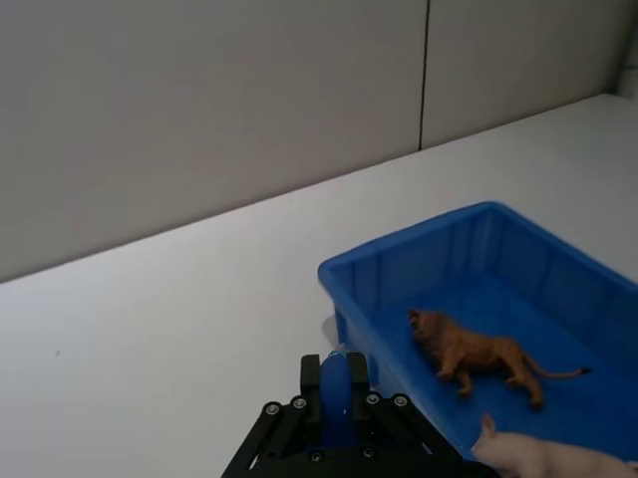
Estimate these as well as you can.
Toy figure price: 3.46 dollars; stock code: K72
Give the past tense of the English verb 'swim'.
Swam
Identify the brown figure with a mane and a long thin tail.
It is a toy lion.
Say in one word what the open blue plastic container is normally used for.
Storage
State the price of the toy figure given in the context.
3.46 dollars
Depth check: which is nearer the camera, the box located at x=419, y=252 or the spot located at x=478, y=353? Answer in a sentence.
Between the spot located at x=478, y=353 and the box located at x=419, y=252, the nearer to the camera turns out to be the spot located at x=478, y=353.
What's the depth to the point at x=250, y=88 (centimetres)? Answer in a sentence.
The point at x=250, y=88 appears at a camera distance of 44.0 cm.
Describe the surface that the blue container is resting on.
A plain white tabletop
